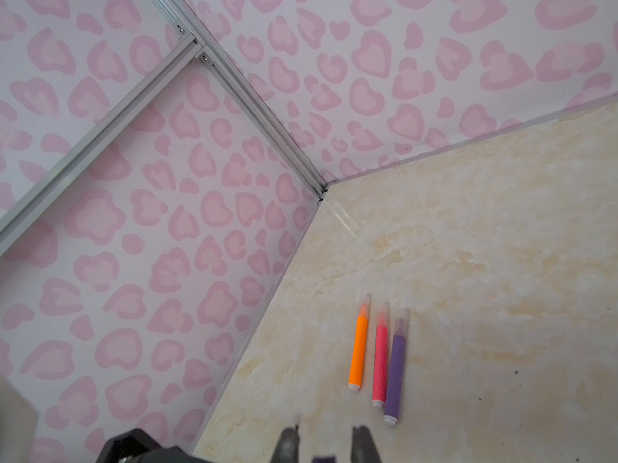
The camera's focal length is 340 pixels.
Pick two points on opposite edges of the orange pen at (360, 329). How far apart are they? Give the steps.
Actual size ~ 13.8 cm
Edges: (353, 390), (365, 295)
Size in the image = sqrt((365 - 353)**2 + (390 - 295)**2) = 96 px
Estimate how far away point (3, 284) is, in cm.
48.5
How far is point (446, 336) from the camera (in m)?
0.394
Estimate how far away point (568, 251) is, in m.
0.361
